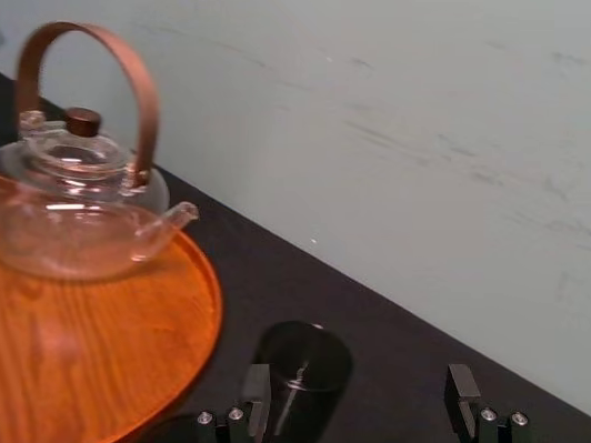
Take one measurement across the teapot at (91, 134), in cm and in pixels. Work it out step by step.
Actual size: about 18.7 cm
Endpoints: (91, 24), (91, 279)
Apparent size = 279 - 24 = 255 px
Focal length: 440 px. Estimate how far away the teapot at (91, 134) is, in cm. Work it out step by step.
Depth = focal length * actual size / apparent size = 440 * 18.7 / 255 = 32.3 cm
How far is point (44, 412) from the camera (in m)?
0.251
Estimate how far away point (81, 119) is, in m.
0.329
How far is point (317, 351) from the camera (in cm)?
32.1
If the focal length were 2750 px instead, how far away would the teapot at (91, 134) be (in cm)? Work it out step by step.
Depth = focal length * actual size / apparent size = 2750 * 18.7 / 255 = 201.7 cm
